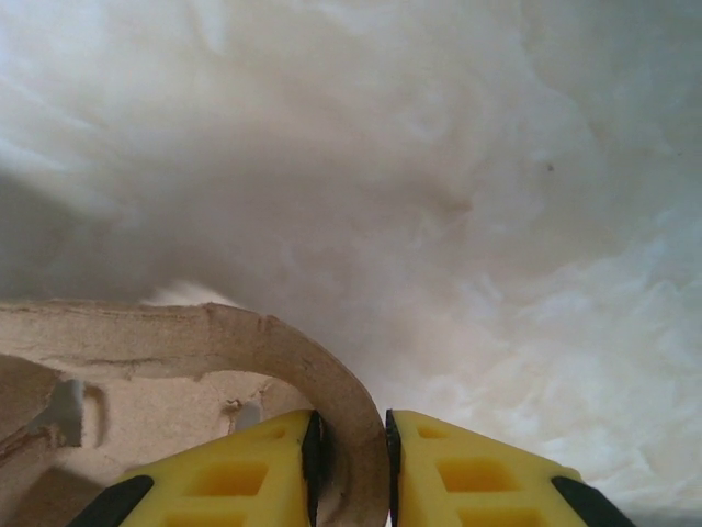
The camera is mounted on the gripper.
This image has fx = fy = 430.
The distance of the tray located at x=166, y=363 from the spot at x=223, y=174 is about 0.062 m.
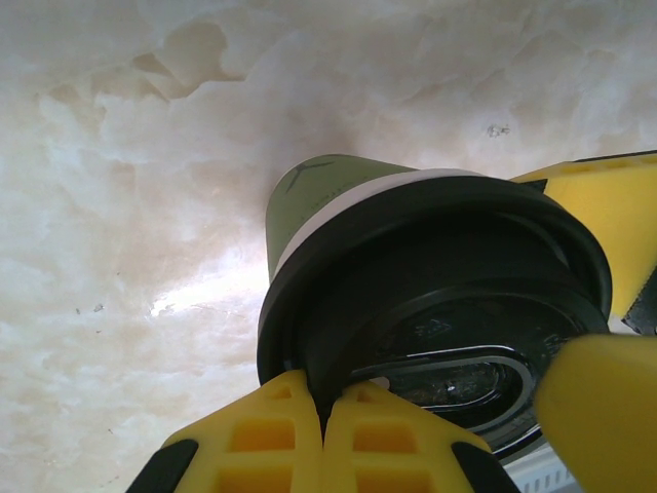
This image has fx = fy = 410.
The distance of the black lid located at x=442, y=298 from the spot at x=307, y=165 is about 0.130 m.
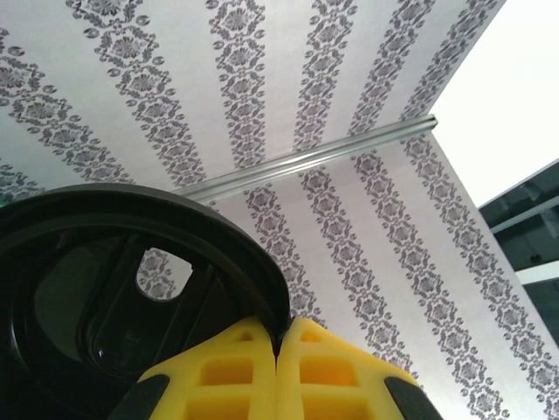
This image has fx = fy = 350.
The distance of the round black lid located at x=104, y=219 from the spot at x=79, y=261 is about 0.024 m.
